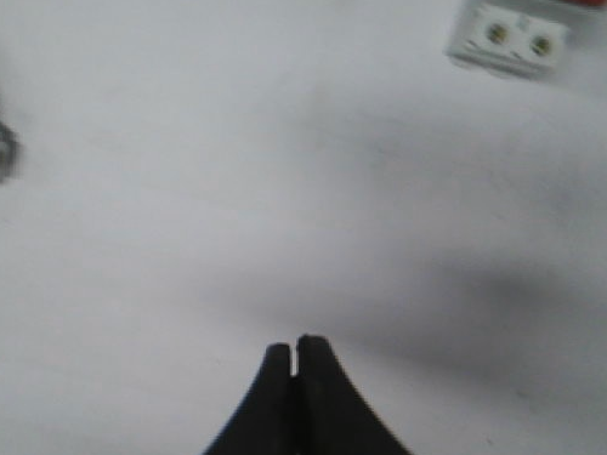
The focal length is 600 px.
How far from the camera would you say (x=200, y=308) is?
0.946ft

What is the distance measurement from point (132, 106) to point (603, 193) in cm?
22.1

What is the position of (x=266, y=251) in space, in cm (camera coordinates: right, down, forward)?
(-1.8, 1.2, 28.4)

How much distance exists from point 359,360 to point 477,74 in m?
0.145

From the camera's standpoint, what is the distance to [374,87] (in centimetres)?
27.3

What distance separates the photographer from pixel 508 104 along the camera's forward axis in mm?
275

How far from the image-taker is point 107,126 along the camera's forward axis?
27.5cm

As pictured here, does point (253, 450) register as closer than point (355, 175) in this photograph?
Yes

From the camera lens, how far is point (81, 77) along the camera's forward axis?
0.892ft

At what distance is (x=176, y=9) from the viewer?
0.268m

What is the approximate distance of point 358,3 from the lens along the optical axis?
26.7 cm

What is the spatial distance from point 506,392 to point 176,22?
235 mm

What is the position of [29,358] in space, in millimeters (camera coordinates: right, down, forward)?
(-134, 64, 292)

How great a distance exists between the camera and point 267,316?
28.9cm

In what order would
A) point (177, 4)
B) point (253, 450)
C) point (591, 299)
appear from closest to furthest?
point (253, 450)
point (177, 4)
point (591, 299)

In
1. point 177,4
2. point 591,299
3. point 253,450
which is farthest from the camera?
point 591,299

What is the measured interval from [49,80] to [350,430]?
24.6 cm

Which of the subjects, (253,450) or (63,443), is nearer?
(253,450)

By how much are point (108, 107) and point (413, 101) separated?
14.0 centimetres

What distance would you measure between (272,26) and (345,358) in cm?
16.0

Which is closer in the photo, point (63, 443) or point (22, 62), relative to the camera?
point (22, 62)

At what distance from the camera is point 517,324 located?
0.291 m

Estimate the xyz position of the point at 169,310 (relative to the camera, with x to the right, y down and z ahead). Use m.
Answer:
(-0.065, 0.040, 0.288)
